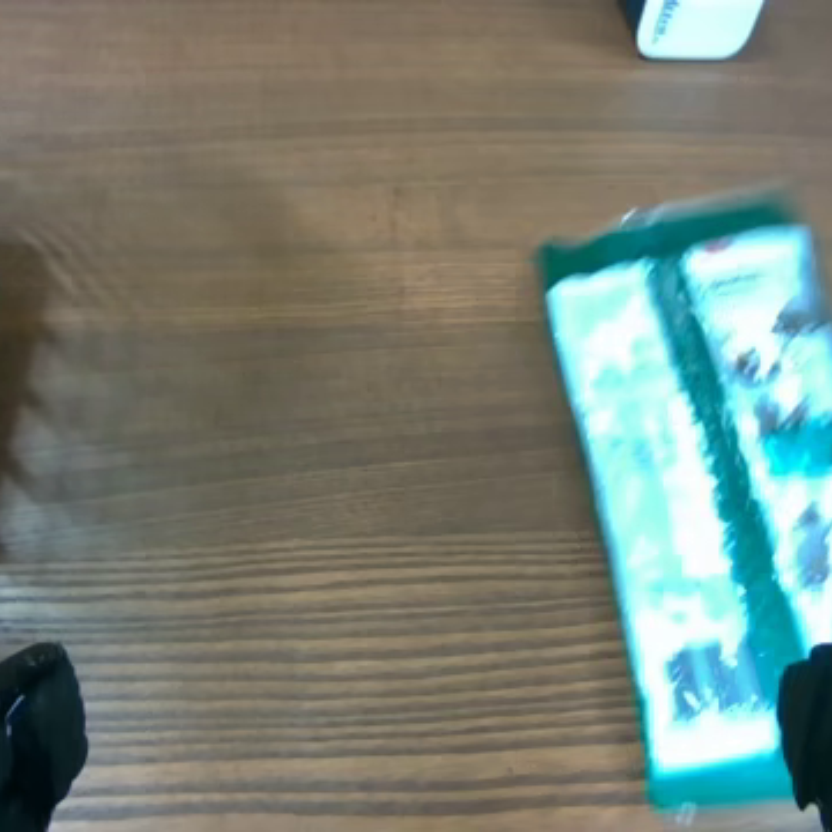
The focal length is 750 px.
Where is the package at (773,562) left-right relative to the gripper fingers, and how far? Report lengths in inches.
5.6 in right.
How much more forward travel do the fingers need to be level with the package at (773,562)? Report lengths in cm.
19.0 cm.
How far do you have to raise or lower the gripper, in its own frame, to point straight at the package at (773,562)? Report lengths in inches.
4.9 in down.
